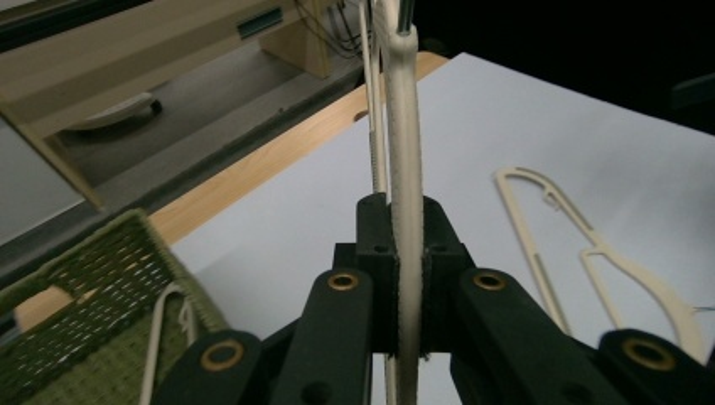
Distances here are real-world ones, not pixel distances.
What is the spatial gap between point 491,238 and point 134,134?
172.1 cm

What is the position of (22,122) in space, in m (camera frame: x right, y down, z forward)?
(-1.026, -0.244, 1.115)

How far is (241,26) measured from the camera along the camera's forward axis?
1422 mm

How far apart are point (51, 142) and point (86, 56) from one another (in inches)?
16.81

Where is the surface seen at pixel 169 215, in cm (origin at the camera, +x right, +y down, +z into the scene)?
(-26.3, 1.9, 51.3)

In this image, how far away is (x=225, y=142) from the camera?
154.1cm

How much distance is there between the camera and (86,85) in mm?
1181

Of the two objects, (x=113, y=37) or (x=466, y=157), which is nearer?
(x=466, y=157)

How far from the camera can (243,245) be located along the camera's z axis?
0.447m

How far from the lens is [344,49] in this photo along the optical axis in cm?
190.7

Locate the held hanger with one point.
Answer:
(405, 169)

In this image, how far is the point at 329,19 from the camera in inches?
76.85

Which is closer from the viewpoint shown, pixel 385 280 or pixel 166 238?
pixel 385 280

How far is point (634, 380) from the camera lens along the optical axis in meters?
0.052

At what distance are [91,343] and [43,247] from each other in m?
1.171

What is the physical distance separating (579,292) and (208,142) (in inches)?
59.33

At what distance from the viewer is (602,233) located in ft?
1.352

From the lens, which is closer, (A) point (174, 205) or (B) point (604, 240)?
(B) point (604, 240)
